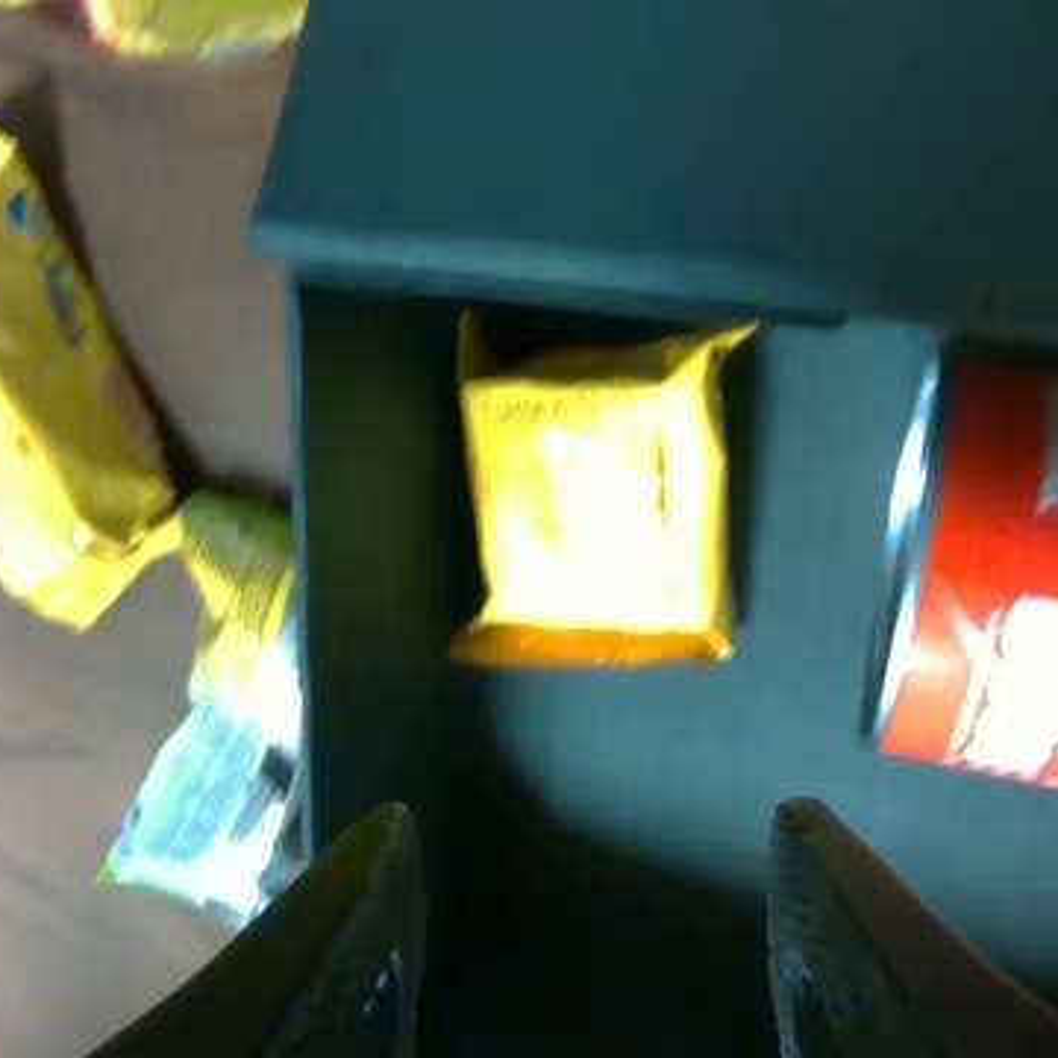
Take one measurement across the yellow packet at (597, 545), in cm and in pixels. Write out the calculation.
Actual size ≈ 6.5 cm
Opposite edges: (593, 661), (606, 347)
Size in the image = √((606 - 593)² + (661 - 347)²) = 314 px
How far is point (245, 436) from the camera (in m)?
0.24
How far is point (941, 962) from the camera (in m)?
0.06
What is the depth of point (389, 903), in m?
0.09
